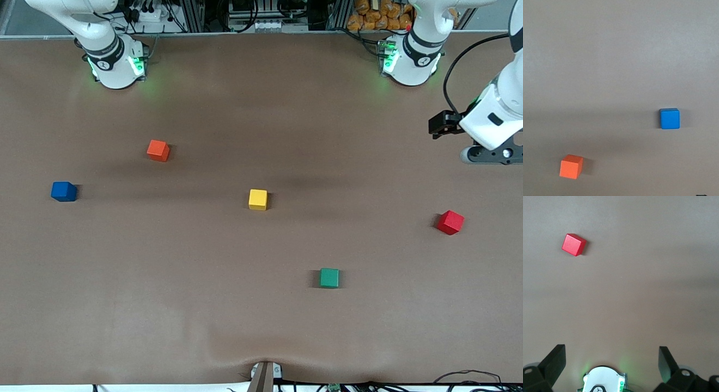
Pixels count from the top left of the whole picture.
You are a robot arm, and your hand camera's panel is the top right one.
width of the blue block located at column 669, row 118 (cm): 5.6
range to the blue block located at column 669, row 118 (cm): 59.1
